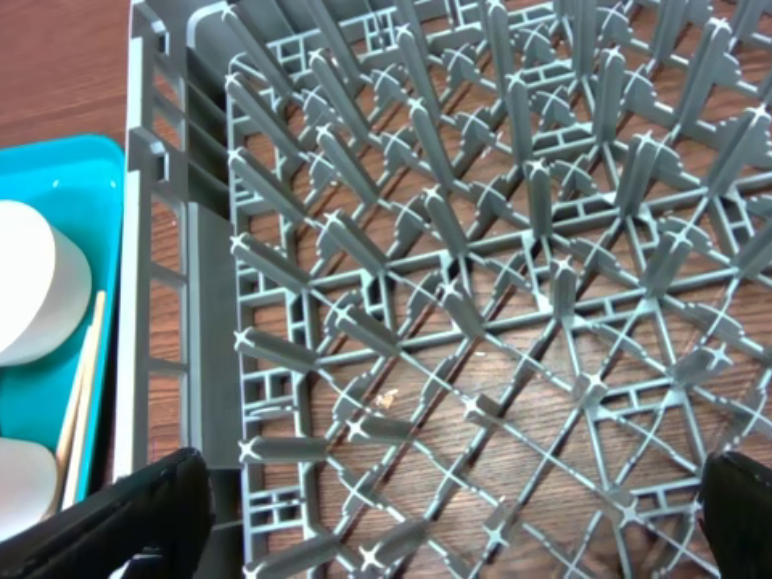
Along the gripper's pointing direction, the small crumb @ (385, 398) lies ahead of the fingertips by 19 cm.
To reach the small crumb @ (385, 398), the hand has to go left.
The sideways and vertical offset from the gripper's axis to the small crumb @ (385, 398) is 5 cm to the left and 12 cm down.
